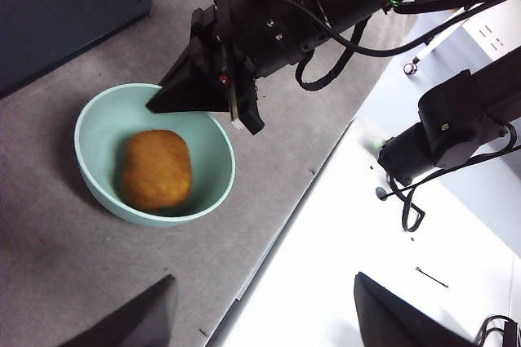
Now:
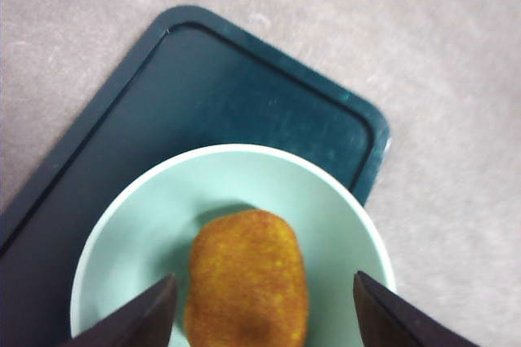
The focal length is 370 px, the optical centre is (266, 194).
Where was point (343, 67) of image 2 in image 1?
out of view
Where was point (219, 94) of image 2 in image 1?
out of view
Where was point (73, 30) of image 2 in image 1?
out of view
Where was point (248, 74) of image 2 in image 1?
out of view
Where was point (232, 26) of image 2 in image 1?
out of view
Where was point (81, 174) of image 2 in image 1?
out of view
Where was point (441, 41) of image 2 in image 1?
out of view
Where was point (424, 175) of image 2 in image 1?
[167, 37]
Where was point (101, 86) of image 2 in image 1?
out of view
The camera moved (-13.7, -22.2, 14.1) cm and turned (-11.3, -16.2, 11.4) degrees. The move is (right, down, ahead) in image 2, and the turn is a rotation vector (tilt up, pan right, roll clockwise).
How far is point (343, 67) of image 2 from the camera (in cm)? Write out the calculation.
Same point in image 1: out of view, so can't triangulate
Depth by eye: about 25.3 cm
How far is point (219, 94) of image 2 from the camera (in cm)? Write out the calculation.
Same point in image 1: out of view, so can't triangulate
Depth by eye: about 22.6 cm
